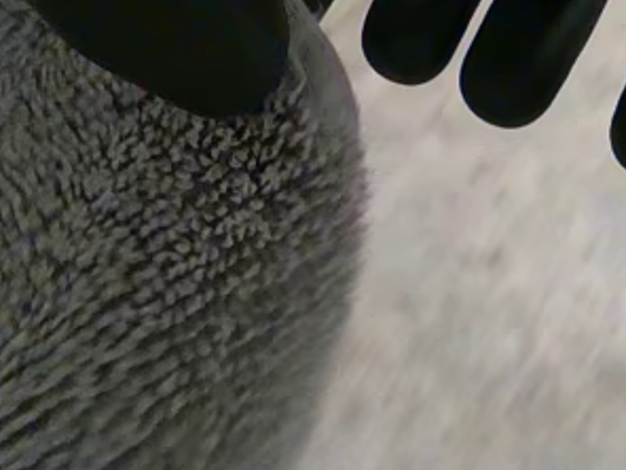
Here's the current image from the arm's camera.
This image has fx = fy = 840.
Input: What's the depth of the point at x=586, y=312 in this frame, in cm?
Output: 49.3 centimetres
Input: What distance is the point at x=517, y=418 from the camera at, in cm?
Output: 48.0 centimetres
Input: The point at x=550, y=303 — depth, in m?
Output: 0.495 metres
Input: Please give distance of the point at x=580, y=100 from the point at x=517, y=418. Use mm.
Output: 206 millimetres
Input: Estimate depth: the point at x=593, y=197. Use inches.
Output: 20.1 inches
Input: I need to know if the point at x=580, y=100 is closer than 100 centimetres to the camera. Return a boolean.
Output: True
